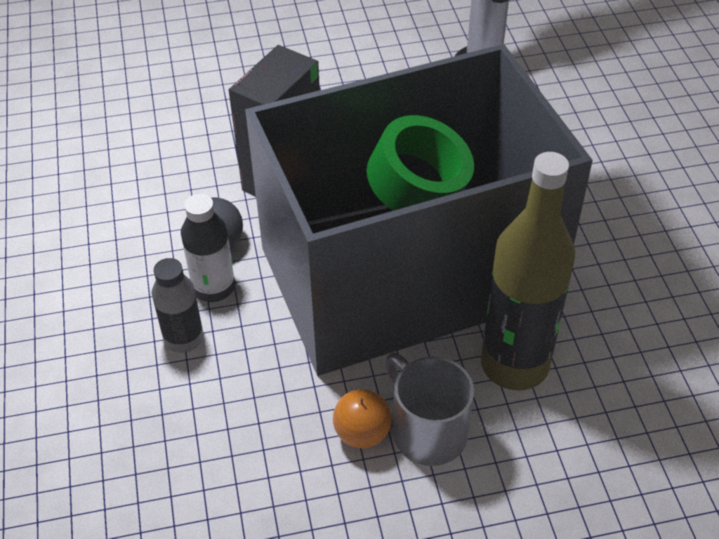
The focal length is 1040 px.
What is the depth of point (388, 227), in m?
0.992
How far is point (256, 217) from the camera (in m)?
1.287
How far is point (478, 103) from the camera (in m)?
1.196
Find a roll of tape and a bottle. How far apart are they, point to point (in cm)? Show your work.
Roll of tape: at (426, 147), depth ≈ 113.7 cm
Bottle: at (207, 250), depth ≈ 113.2 cm
Gap across the image ≈ 26.5 cm
Depth gap = 113.7 - 113.2 = 0.5 cm
Total distance = √(gap across the image² + depth gap²) = √(26.5² + 0.5²) = 26.5 cm
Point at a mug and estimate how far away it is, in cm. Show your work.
Pixel: (432, 400)
Edges: (430, 356), (430, 465)
Size in the image = 465 - 356 = 109 px
Real size ≈ 11.1 cm
Depth = focal length × real size / size in the image = 1040 × 11.1 / 109 = 105.9 cm
